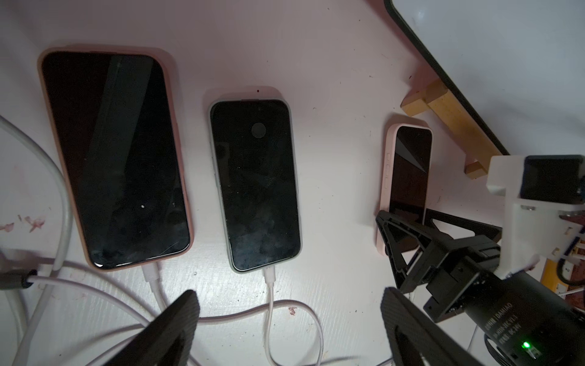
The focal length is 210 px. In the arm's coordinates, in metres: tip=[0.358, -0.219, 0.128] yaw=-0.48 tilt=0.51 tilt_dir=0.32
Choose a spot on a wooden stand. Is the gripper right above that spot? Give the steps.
Wooden stand: at (443, 109)
Going straight down, the gripper lands at: (249, 226)
Gap right in the image ≈ 0.191 m
Gap up in the image ≈ 0.105 m
Image right, in the arm's axes = (cos(yaw), sin(yaw)) = (cos(-0.48), sin(-0.48)) = (0.887, -0.462)
Image up, in the arm's axes = (-sin(yaw), cos(yaw)) = (0.462, 0.887)
Move = gap right * image right + gap up * image up = 0.191 * (0.887, -0.462) + 0.105 * (0.462, 0.887) = (0.218, 0.005) m
Target = tip + move = (0.358, -0.219) + (0.218, 0.005) = (0.576, -0.214) m
Distance to move = sqrt(0.218^2 + 0.005^2) = 0.218 m
Lined up (within 0.02 m)? 0.218 >= 0.02, so no
